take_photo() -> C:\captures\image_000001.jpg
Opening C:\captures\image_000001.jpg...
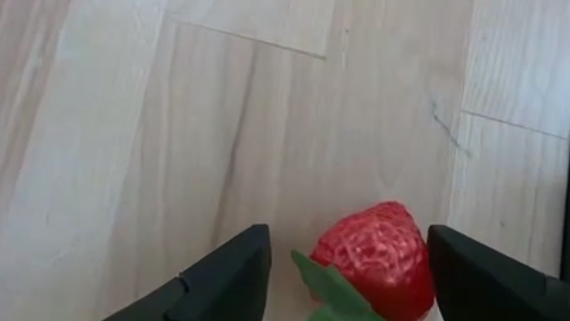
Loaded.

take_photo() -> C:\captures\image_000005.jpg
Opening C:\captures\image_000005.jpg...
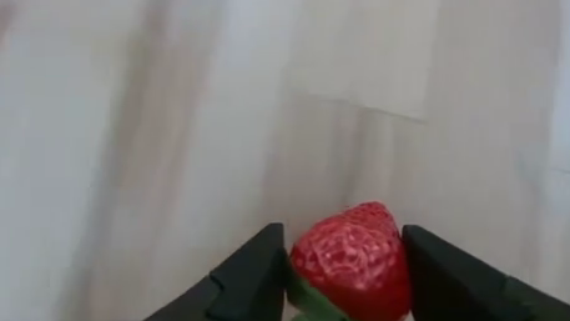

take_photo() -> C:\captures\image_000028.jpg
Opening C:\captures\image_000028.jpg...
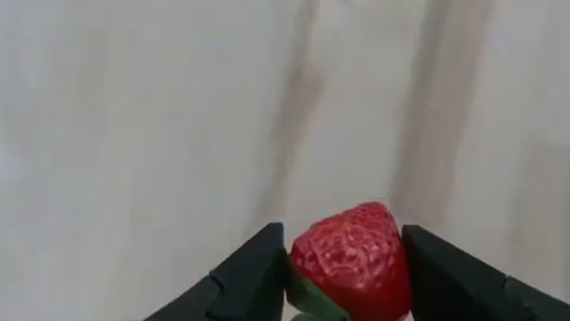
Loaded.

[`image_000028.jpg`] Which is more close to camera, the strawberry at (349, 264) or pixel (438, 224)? the strawberry at (349, 264)
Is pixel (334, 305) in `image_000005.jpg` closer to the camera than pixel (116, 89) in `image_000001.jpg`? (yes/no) yes
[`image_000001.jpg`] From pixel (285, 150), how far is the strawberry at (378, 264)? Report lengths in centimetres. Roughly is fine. 4 cm
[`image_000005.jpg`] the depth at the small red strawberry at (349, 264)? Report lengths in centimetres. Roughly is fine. 9 cm
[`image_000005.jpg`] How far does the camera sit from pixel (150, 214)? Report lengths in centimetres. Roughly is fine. 12 cm
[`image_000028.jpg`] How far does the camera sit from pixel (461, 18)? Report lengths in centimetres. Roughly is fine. 16 cm
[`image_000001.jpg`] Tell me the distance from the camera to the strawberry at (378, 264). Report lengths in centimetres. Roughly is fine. 9 cm
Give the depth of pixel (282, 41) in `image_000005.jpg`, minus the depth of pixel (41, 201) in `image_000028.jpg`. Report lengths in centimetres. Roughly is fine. -3 cm
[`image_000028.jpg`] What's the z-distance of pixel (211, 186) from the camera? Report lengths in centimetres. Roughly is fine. 16 cm
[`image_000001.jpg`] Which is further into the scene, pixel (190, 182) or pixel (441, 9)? pixel (441, 9)
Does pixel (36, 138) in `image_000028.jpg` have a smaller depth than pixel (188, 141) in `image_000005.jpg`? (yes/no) no
